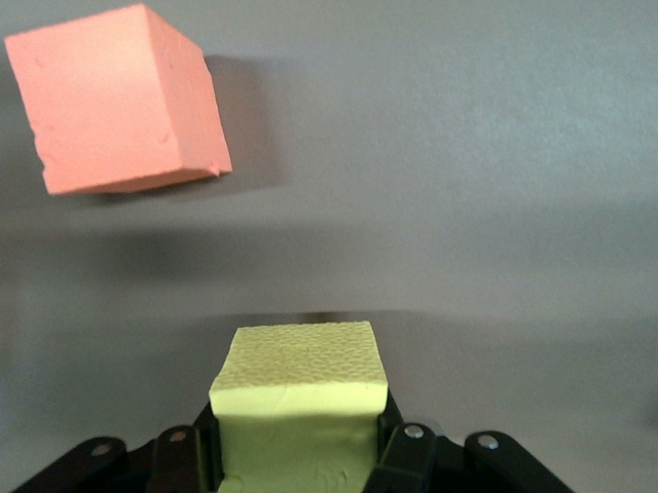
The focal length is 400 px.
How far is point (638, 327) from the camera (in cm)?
19.9
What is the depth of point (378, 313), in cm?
21.2
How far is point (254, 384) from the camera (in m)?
0.124
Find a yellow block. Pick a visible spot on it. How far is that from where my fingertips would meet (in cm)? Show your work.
Where the fingertips would meet: pixel (305, 392), depth ≈ 16.4 cm
Yellow block: pixel (298, 390), depth ≈ 12.2 cm
Forward = object depth − fingertip depth = 12.2 − 16.4 = -4.2 cm
Right of the fingertips ≈ 0.1 cm
Down from the fingertips ≈ -1.6 cm
Total distance = √(forward² + right² + down²) = √((-4.2)² + 0.1² + (-1.6)²) = 4.5 cm
